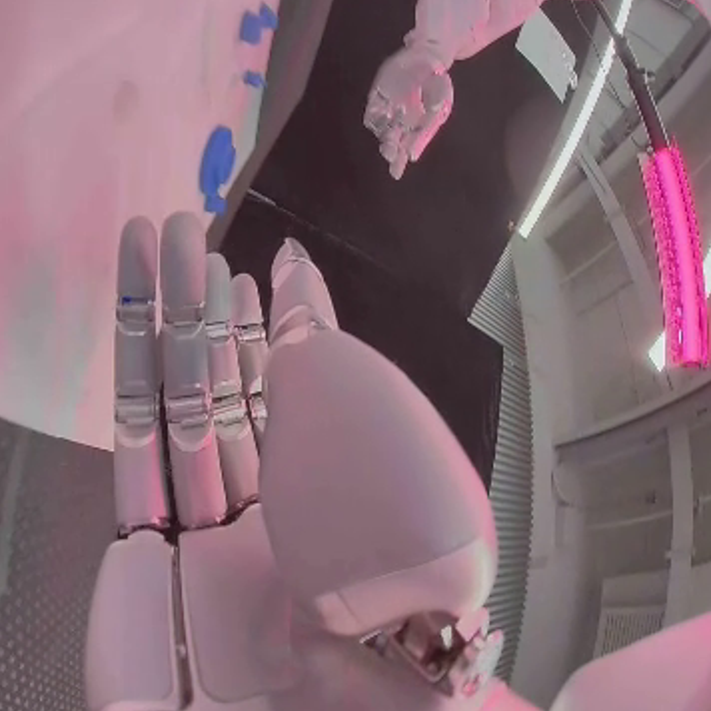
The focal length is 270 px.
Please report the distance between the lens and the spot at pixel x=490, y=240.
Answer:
The depth is 111.7 centimeters.
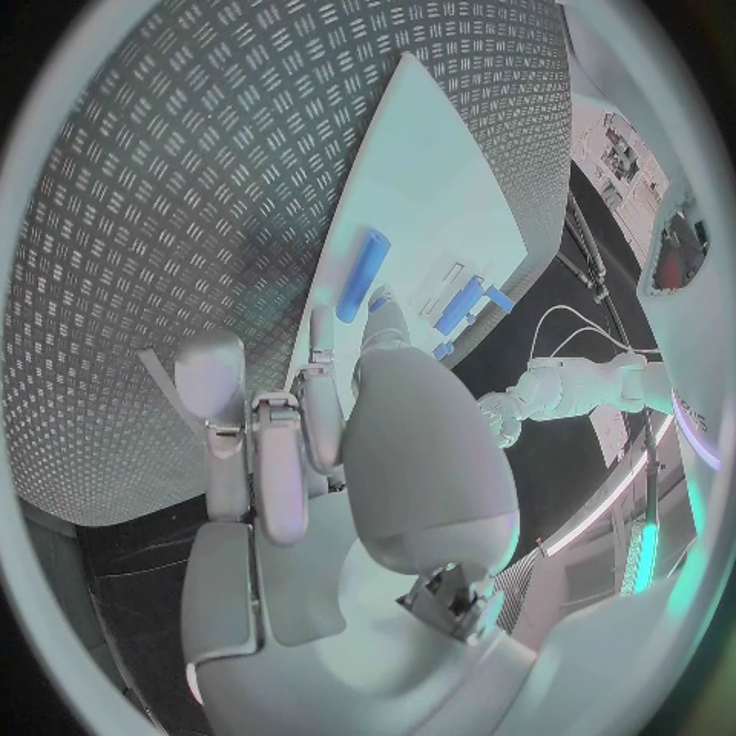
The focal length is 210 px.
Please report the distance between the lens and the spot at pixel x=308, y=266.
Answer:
The depth is 11.0 centimeters.
